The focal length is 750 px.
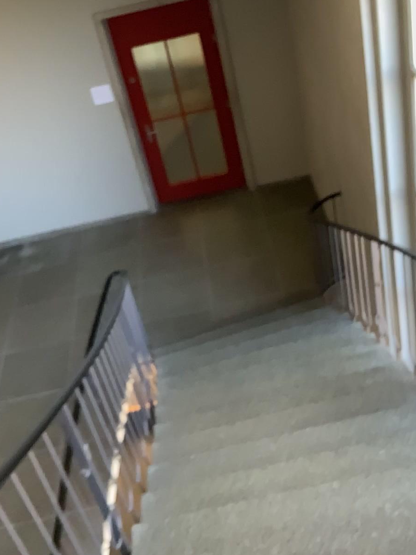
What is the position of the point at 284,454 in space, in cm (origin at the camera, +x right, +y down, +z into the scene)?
(38, 88, 380)

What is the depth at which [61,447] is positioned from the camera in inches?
106

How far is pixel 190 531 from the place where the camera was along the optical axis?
3245 mm

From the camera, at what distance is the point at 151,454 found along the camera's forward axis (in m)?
4.13

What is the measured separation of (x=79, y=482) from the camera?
2652 mm

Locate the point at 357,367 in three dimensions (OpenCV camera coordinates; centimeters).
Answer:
(95, 57, 482)

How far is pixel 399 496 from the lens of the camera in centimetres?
314

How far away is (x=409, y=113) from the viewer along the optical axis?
4.62 m

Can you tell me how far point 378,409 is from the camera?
13.4ft

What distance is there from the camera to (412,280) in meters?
4.49

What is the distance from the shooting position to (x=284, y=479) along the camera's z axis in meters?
3.53
